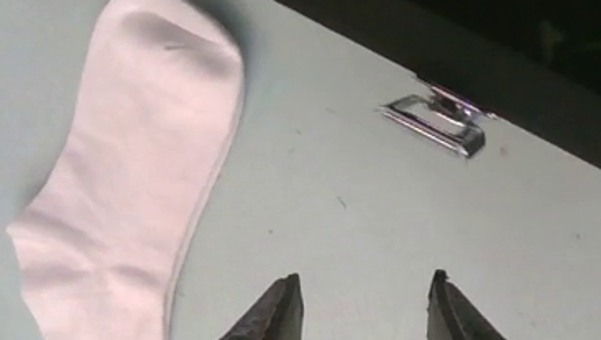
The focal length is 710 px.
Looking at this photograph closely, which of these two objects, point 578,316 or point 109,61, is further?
point 109,61

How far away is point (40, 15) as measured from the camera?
37.2 centimetres

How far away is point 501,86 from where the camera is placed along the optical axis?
198 mm

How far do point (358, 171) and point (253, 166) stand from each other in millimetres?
52

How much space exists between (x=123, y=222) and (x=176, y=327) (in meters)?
0.059

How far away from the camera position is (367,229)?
1.044 ft

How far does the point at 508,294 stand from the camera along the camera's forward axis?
0.297 meters

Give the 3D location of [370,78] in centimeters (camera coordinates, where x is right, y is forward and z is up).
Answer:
(3.1, 31.1, 4.0)

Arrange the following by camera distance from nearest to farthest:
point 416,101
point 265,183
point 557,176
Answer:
point 416,101 < point 557,176 < point 265,183

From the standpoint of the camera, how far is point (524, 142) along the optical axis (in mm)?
288

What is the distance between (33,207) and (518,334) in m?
0.245

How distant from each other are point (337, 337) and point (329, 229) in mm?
52

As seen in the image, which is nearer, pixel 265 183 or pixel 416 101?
pixel 416 101

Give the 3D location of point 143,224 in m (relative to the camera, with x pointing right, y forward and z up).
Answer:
(-0.076, 0.356, -0.027)

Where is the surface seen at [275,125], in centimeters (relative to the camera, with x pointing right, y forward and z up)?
(-1.1, 33.0, 2.0)

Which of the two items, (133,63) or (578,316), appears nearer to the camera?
(578,316)

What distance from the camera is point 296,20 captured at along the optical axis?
32.0cm

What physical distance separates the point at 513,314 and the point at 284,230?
11.1 centimetres

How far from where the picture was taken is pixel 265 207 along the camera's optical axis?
1.105 feet

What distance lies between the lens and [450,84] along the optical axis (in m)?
0.202

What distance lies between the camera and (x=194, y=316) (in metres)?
0.359

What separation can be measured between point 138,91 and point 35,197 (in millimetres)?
82

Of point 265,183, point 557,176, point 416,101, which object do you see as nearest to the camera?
point 416,101
